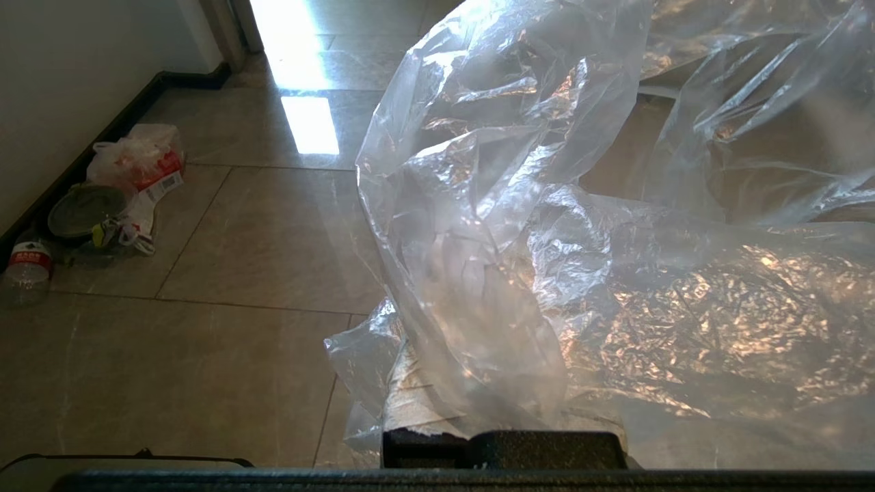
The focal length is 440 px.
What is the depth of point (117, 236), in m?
0.946
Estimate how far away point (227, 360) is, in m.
0.783
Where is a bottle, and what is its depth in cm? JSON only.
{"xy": [29, 268], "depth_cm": 87.4}
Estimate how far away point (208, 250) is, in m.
0.951
